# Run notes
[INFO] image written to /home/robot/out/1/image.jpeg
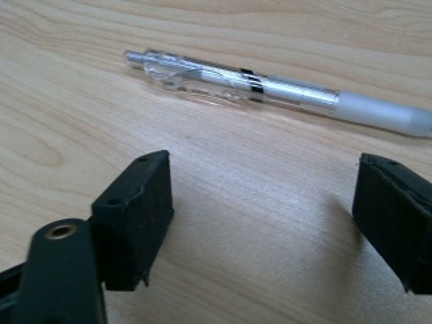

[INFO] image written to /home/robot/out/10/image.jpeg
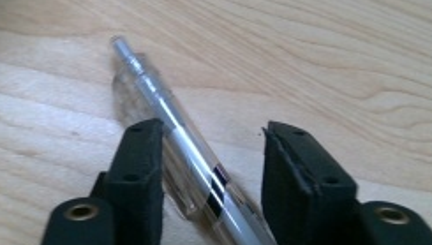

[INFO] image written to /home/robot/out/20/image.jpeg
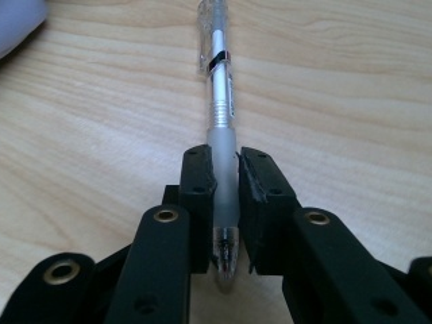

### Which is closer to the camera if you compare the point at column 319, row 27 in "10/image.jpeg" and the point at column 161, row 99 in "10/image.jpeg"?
the point at column 161, row 99 in "10/image.jpeg"

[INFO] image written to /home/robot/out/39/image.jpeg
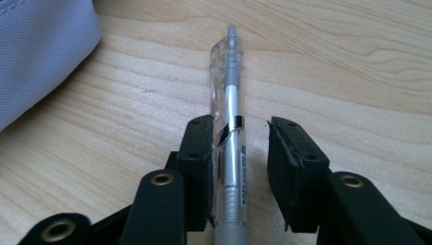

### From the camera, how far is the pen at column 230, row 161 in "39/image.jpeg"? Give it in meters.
roughly 0.090 meters

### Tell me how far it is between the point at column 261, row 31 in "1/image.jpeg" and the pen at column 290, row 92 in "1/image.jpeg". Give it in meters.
roughly 0.051 meters

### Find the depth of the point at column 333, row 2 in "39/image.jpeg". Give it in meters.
roughly 0.157 meters

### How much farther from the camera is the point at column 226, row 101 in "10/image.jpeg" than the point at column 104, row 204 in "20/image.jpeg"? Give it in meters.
0.021 meters

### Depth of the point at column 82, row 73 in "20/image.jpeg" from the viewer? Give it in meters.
roughly 0.135 meters

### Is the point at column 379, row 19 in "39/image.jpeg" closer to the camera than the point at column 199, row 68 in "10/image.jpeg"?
no

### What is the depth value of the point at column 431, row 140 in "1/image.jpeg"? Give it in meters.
roughly 0.116 meters

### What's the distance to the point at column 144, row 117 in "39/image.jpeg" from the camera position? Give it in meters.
roughly 0.117 meters

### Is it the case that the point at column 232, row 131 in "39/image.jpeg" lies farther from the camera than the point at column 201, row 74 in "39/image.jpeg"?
no

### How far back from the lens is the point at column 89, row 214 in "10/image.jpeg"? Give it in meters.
roughly 0.065 meters

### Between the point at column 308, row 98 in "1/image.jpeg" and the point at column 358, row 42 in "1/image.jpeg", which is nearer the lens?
the point at column 308, row 98 in "1/image.jpeg"

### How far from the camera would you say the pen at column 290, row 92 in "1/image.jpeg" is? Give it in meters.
roughly 0.119 meters

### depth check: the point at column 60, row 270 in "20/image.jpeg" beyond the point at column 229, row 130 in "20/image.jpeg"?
no

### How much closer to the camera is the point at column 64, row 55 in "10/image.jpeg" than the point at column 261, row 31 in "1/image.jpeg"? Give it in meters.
0.029 meters

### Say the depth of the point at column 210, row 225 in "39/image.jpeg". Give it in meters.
roughly 0.085 meters

